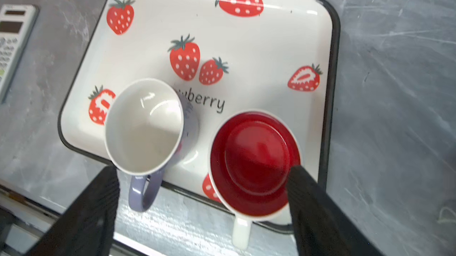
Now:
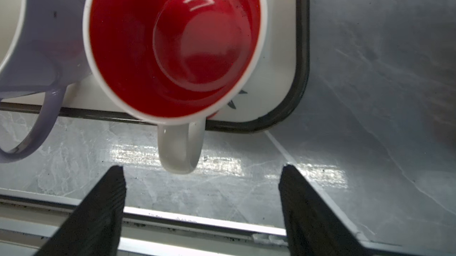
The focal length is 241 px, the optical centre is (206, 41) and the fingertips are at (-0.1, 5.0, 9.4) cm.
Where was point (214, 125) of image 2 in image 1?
[258, 222]
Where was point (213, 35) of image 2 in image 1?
[264, 155]
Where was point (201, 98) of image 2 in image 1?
[256, 201]
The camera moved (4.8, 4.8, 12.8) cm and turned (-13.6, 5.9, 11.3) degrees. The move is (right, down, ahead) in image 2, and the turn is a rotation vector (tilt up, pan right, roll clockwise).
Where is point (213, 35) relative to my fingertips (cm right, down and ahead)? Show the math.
In image 1: (264, 155)
Lens distortion: small, but non-square pixels can throw off triangulation
Depth ~ 17.2 cm
Right of the camera = (x - centre x) * depth / focal length = (213 - 206) * 17.2 / 241 = 0.5 cm
Down from the camera = (y - centre y) * depth / focal length = (35 - 41) * 17.2 / 241 = -0.4 cm
From the fingertips = (right, down, depth) - fingertips = (0.5, -0.4, 17.2) - (-0.1, 5.0, 9.4) = (0.6, -5.4, 7.8) cm
Would closing now pinch that exact spot? no
